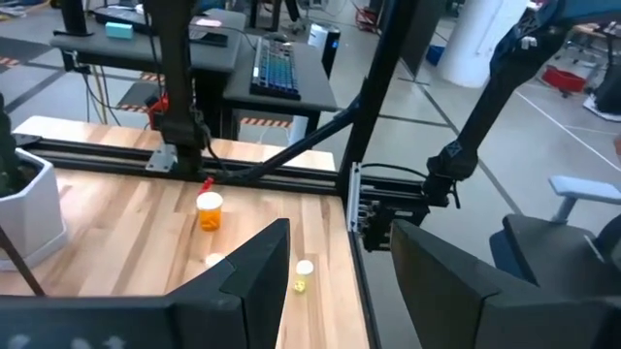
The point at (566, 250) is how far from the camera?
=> It's about 115.9 cm away.
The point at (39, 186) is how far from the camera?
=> It's about 44.7 cm away.
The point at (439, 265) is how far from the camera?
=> It's about 7.3 cm away.
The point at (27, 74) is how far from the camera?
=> It's about 232.6 cm away.
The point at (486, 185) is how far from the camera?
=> It's about 242.7 cm away.
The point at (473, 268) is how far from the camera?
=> It's about 6.9 cm away.
